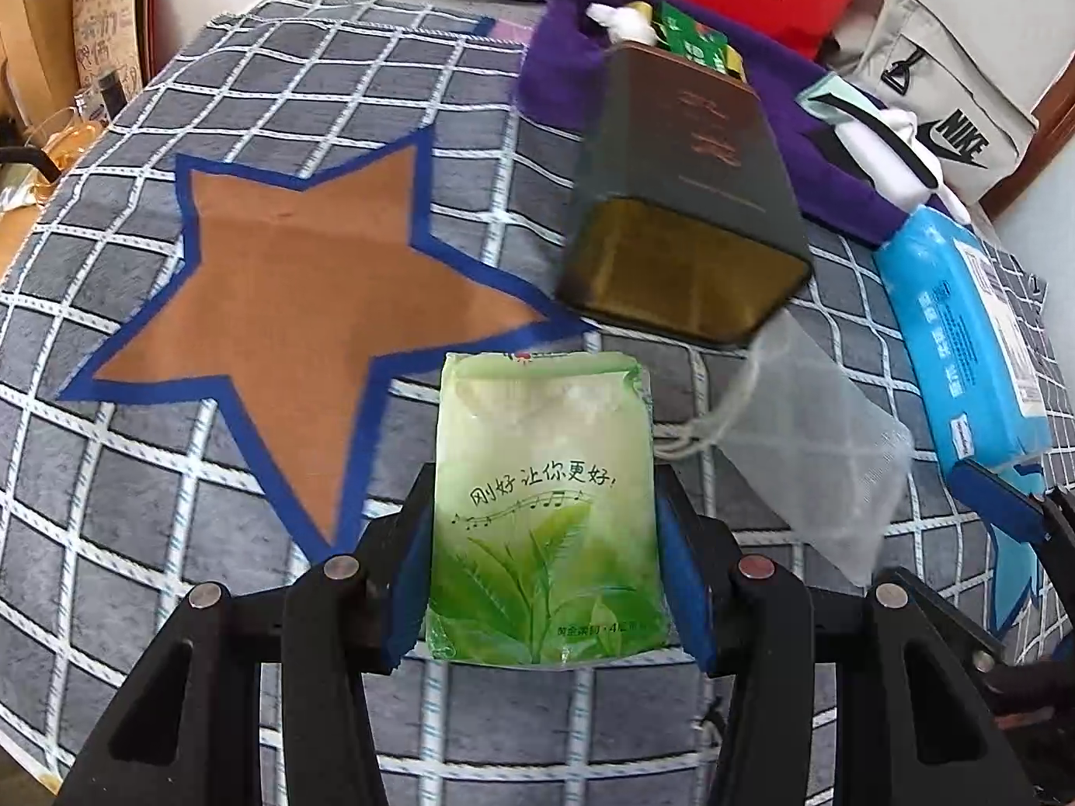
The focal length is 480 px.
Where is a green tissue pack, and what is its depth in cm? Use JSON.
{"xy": [544, 574], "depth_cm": 9.5}
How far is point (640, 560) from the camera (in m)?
0.098
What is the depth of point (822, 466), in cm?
17.4
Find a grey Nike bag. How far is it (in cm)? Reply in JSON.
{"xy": [893, 48], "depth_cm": 31.2}
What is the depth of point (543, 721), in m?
0.110
